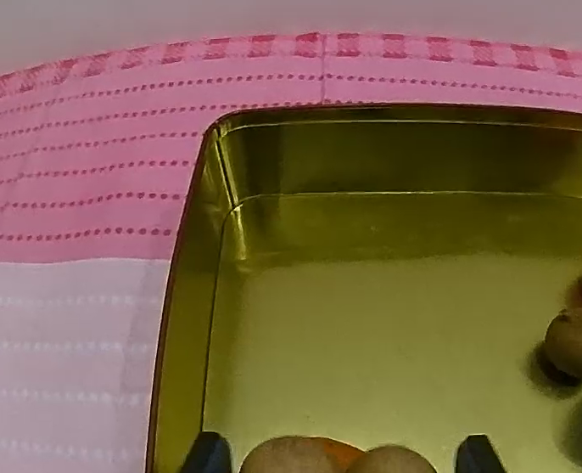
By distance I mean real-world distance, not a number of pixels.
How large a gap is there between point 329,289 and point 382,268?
0.072 feet

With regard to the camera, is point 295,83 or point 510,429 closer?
point 510,429

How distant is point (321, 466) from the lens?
0.11 m

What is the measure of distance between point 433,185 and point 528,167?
41mm

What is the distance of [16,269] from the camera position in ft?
0.70

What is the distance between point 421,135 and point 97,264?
139mm

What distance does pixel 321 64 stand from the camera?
275 millimetres

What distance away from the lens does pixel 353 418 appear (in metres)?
0.16

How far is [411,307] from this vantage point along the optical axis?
18.6cm

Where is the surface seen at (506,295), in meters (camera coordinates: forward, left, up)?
(0.185, -0.081, -0.021)

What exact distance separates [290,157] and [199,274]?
60 mm

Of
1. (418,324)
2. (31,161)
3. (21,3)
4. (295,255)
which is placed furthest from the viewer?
(21,3)

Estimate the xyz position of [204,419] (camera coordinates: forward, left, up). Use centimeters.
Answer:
(16.5, 3.0, -6.0)

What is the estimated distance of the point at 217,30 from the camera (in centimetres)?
29.6

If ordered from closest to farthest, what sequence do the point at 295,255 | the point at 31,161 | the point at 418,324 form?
the point at 418,324
the point at 295,255
the point at 31,161

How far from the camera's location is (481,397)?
16.2cm

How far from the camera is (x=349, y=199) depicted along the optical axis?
21.8cm

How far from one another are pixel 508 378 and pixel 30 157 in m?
0.25

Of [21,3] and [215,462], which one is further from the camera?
[21,3]

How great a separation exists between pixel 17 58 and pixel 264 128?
0.23 m

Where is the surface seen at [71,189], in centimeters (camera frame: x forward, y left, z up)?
(23.9, 10.7, 2.5)

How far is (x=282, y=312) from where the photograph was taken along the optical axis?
7.43 inches
